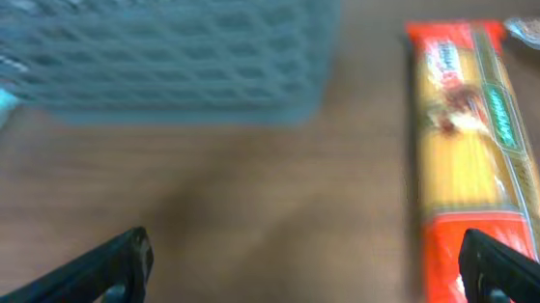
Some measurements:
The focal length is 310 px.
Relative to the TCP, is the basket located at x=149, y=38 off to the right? no
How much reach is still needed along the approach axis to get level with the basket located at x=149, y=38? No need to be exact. The basket located at x=149, y=38 is 17 cm ahead.
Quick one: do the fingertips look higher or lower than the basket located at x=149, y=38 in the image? In the image, the fingertips appear lower than the basket located at x=149, y=38.
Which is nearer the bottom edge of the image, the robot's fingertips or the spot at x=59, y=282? The spot at x=59, y=282 is closer to the bottom edge than the robot's fingertips.
